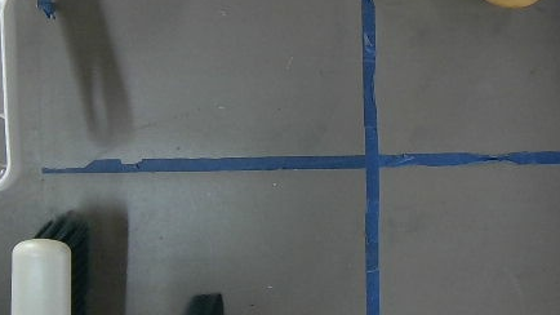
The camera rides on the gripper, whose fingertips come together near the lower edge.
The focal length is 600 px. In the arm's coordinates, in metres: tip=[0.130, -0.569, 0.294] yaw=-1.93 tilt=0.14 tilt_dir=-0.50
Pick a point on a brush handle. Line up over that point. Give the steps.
Brush handle: at (40, 274)
Going straight down, the gripper lands at: (367, 173)
Error right in the image ≈ -0.223 m
Error up in the image ≈ -0.057 m
Image right, in the arm's axes = (cos(yaw), sin(yaw)) = (cos(-1.93), sin(-1.93)) = (-0.352, -0.936)
Image up, in the arm's axes = (-sin(yaw), cos(yaw)) = (0.936, -0.352)
Move = error right · image right + error up · image up = -0.223 · (-0.352, -0.936) + (-0.057) · (0.936, -0.352) = (0.025, 0.229) m
Target = tip + move = (0.130, -0.569) + (0.025, 0.229) = (0.155, -0.340) m
Distance to move = √(0.025² + 0.229²) = 0.230 m
Lined up already (within 0.02 m)? 0.230 ≥ 0.02, so no
